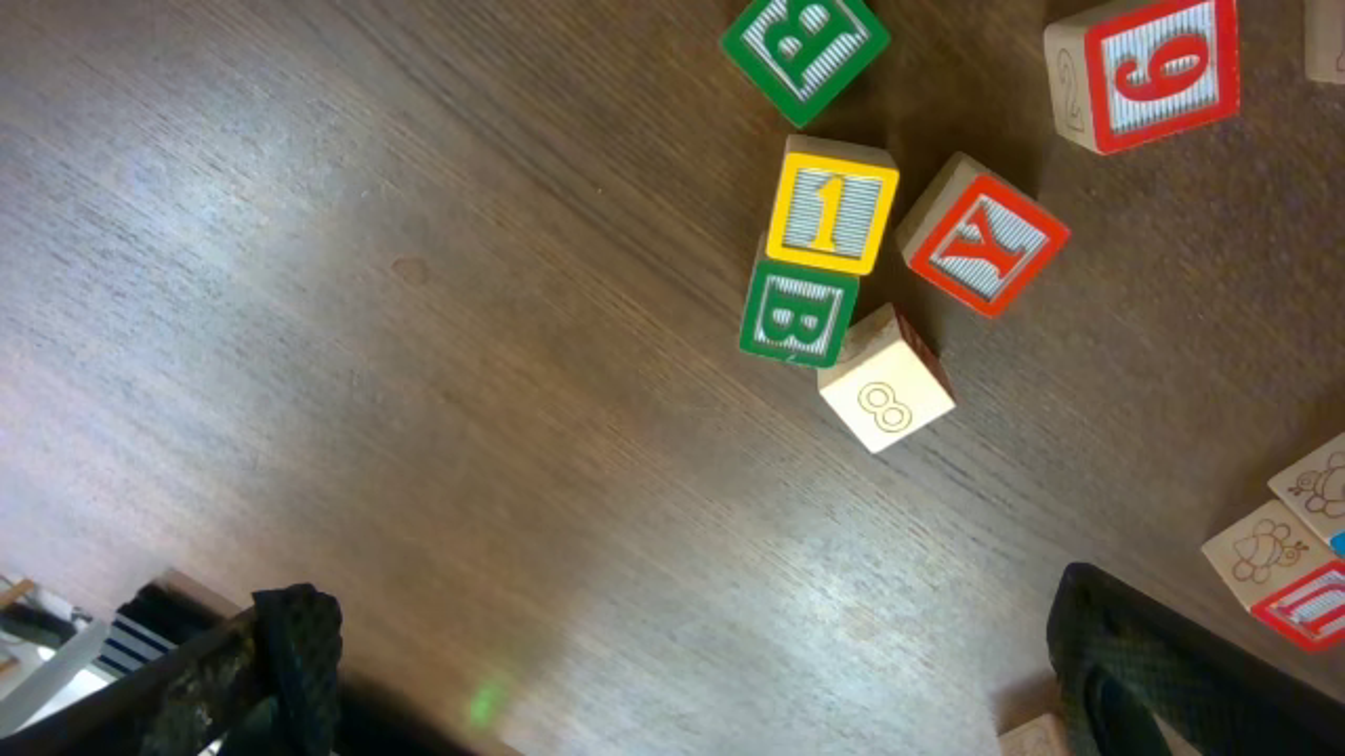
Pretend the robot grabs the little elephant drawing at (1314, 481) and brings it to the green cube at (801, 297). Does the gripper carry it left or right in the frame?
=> Left.
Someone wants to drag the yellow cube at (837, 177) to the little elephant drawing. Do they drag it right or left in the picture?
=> Right.
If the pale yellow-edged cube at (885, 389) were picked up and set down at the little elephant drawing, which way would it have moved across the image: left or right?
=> Right.
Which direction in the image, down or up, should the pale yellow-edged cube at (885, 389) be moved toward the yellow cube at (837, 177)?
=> Up.
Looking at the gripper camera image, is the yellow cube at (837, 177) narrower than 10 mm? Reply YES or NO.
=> NO.
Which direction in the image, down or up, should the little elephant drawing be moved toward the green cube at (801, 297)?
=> Up.
